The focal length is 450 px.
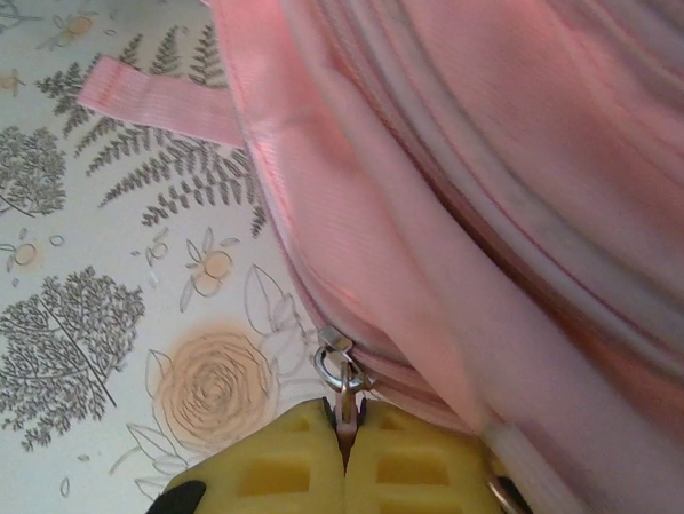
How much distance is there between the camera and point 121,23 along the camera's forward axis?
21.5cm

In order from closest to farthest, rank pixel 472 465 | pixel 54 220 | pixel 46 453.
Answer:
pixel 472 465 < pixel 46 453 < pixel 54 220

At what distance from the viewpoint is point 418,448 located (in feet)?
0.24

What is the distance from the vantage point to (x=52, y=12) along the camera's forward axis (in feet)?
0.74

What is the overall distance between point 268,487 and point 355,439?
0.02 meters

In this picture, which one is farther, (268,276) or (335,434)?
(268,276)

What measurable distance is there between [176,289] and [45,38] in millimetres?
159

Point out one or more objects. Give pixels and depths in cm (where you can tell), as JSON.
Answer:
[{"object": "bag", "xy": [484, 155]}, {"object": "loose pink strap", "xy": [158, 103], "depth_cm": 19.3}]

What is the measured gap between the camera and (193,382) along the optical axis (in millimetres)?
148

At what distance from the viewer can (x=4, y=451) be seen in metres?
0.15

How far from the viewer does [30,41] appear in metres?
0.22

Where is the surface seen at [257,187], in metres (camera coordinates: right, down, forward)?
(-0.032, -0.027, 0.171)

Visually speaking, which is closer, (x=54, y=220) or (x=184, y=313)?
(x=184, y=313)

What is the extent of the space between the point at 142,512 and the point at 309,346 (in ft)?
0.24

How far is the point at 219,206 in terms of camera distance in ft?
0.56

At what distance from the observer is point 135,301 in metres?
0.16

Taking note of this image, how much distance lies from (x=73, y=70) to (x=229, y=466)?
0.706 feet

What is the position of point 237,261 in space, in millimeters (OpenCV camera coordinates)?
(-38, 2, 162)
